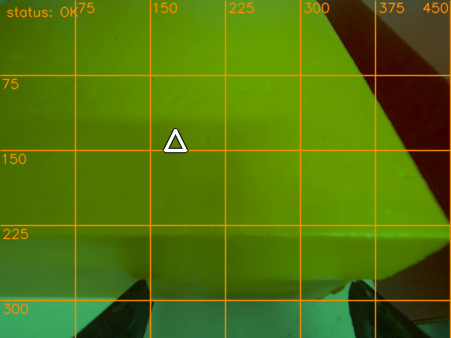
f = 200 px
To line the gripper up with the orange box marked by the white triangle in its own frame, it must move 2.6 inches up.
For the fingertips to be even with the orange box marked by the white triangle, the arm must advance 0.5 inches.
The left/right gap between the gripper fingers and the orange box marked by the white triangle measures 1.1 inches left.
